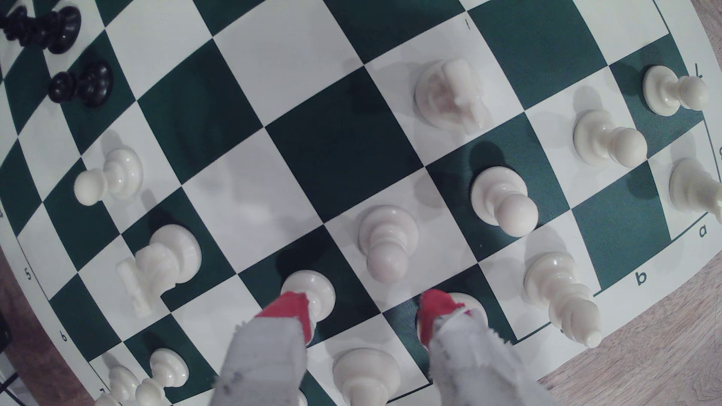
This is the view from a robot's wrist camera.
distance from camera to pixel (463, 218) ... 14.6 centimeters
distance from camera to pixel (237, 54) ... 13.5 centimeters
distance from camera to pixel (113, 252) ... 15.5 centimeters
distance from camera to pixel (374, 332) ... 15.8 centimeters
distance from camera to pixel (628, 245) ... 14.7 centimeters
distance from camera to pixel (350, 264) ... 15.2 centimeters
